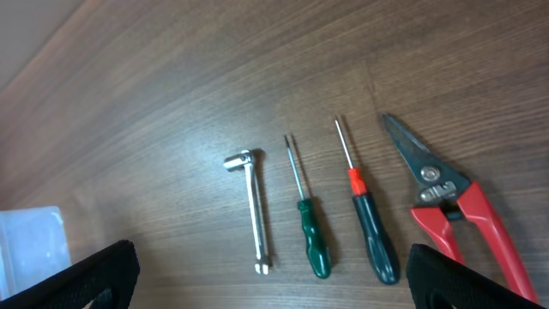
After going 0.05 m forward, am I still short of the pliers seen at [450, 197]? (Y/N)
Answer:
Y
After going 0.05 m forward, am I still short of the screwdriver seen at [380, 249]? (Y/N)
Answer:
Y
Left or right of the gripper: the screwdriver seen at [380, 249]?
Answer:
right
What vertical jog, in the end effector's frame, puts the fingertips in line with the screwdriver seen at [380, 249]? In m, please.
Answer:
0.092 down
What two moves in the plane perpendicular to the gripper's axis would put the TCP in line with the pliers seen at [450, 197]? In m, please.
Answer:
0.133 to the right; 0.044 down
